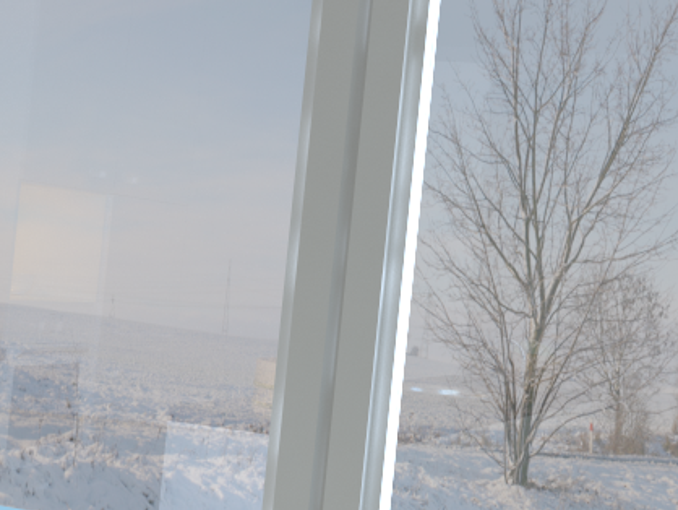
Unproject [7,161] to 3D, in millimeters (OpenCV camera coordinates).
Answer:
(-603, -170, 2672)

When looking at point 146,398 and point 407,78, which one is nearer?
point 407,78

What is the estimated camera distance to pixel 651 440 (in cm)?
220

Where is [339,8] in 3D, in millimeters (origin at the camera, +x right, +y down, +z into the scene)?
(3, -408, 2396)

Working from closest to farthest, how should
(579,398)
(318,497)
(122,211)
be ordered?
1. (579,398)
2. (318,497)
3. (122,211)

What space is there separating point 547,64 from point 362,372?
58cm

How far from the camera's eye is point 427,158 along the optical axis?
2.36 meters

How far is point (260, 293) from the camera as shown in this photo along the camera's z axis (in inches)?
97.0

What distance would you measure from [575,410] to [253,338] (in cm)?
57

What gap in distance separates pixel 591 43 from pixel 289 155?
55cm

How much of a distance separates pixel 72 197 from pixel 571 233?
0.92m

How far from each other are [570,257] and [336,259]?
0.39 metres

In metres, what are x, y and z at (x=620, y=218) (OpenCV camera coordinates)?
(0.44, -0.06, 2.23)

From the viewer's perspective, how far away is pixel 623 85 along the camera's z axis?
7.35ft

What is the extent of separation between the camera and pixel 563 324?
226 cm

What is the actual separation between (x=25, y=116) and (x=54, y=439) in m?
0.59

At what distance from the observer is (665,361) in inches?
86.4

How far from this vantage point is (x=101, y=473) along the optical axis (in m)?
2.57

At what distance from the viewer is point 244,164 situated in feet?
8.16

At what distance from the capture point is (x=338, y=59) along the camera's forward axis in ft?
7.85

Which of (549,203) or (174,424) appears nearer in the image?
(549,203)

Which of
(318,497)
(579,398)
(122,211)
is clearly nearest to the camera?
(579,398)
